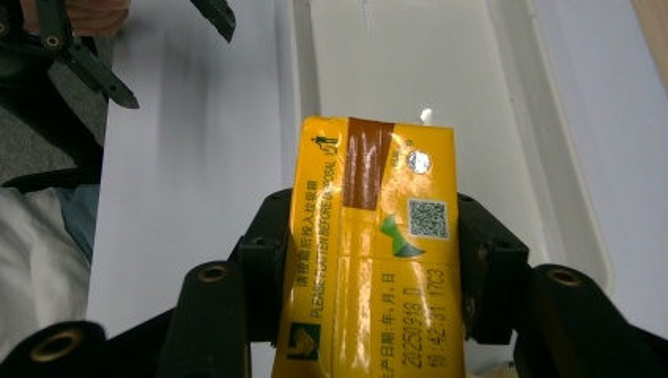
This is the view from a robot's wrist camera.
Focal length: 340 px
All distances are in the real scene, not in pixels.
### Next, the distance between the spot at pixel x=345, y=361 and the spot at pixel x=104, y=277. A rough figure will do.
26 centimeters

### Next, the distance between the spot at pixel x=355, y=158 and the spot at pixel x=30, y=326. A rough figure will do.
38 centimeters

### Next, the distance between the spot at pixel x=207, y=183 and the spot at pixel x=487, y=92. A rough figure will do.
26 centimeters

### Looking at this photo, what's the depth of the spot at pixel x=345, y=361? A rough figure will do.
7 centimeters

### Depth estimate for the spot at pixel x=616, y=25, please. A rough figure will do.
34 centimeters

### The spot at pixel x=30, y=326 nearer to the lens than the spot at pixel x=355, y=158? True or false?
False

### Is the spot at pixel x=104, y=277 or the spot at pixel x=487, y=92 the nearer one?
The spot at pixel x=104, y=277

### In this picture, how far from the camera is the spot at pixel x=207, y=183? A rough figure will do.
29 centimeters

